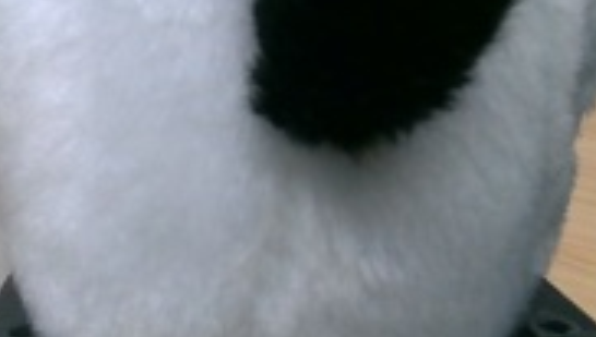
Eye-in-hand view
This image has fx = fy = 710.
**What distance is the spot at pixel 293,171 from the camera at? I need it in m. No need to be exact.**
About 0.06 m.

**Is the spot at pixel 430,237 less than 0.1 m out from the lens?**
Yes.

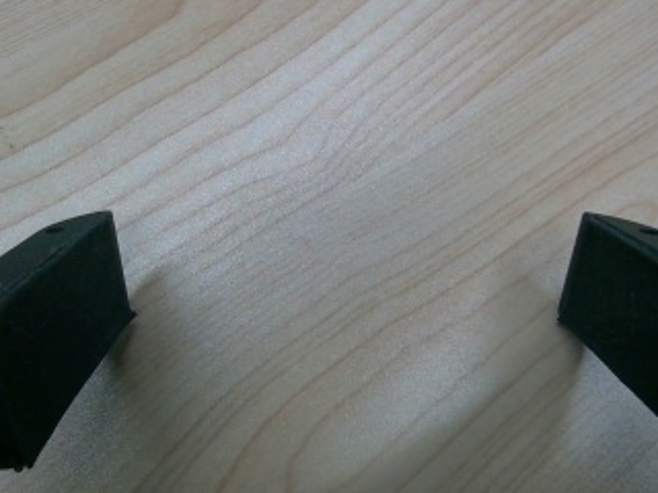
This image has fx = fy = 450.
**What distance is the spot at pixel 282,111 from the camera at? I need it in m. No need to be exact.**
About 0.12 m.

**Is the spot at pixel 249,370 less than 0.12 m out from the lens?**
Yes.

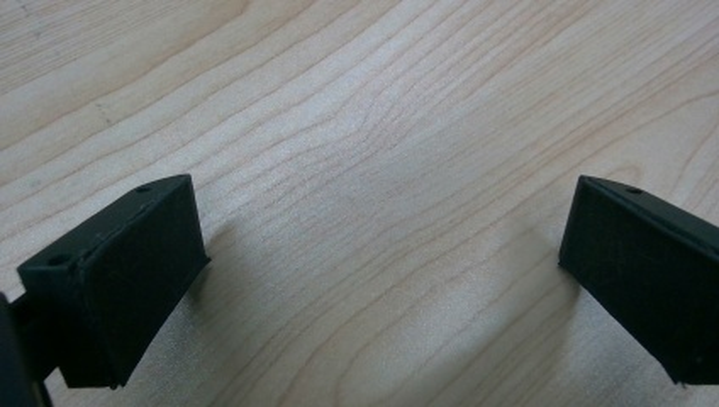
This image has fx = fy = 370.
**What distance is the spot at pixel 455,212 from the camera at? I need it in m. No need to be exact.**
About 0.10 m.

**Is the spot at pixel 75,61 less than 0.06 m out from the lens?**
No.

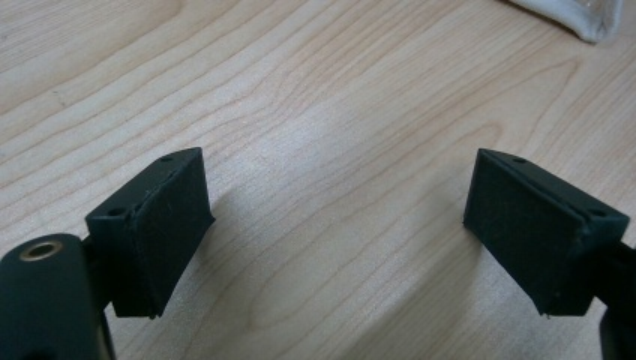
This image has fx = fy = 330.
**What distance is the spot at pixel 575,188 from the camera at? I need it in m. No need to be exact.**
About 0.07 m.

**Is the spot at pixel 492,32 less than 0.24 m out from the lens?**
Yes.

